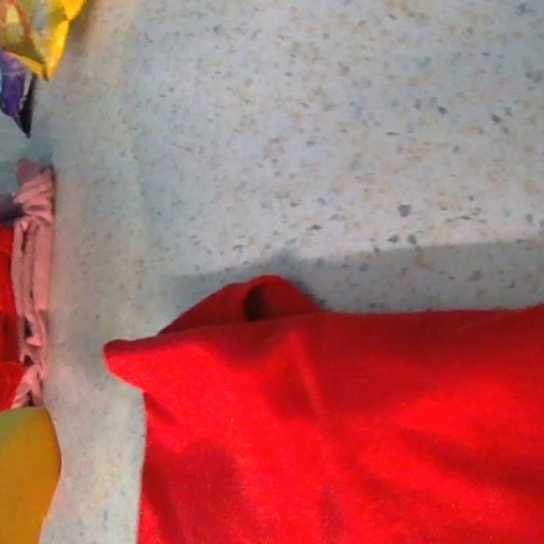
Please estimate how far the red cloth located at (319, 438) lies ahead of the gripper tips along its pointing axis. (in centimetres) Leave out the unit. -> 3.6
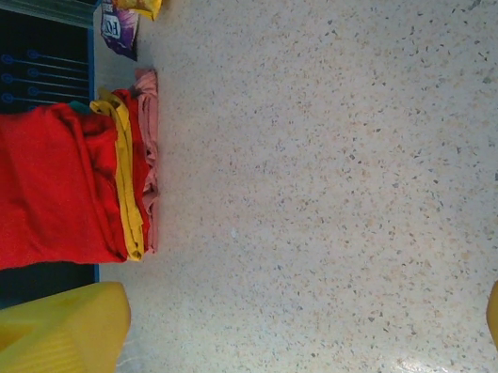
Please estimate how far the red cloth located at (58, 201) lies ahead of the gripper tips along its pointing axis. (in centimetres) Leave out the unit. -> 30.0
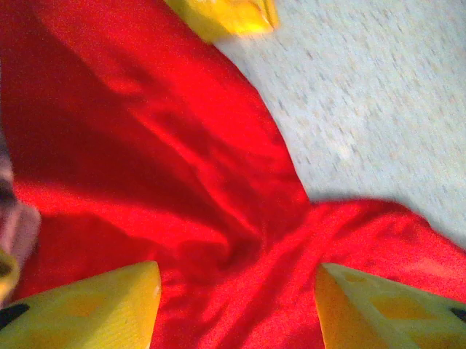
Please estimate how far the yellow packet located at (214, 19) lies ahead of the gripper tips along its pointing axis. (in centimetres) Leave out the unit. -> 12.3
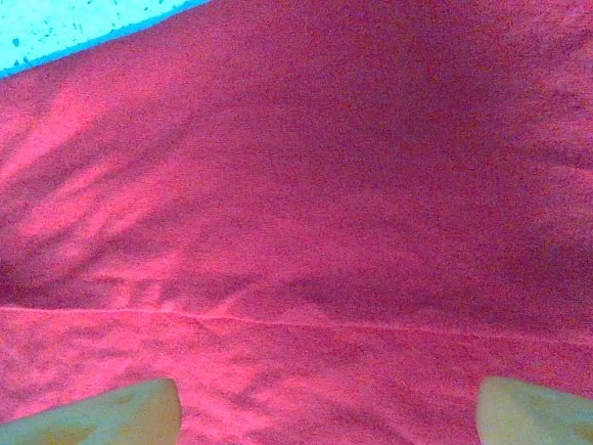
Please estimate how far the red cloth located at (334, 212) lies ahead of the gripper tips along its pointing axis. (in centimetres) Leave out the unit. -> 6.3
